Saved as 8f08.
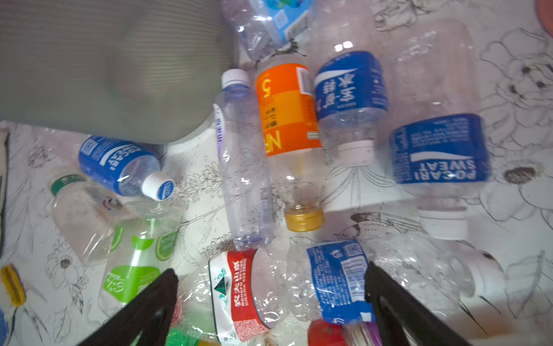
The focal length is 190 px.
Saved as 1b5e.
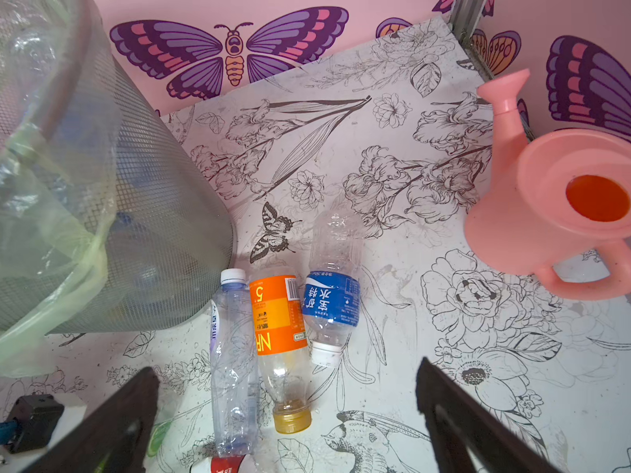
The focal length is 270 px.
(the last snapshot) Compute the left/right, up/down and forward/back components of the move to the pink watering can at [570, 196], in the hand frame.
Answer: Roughly 23.4 cm right, 1.4 cm up and 14.9 cm forward.
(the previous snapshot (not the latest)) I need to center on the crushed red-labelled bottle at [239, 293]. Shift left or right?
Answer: That's left.
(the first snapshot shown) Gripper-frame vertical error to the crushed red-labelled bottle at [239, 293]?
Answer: 10.6 cm down in the wrist view.
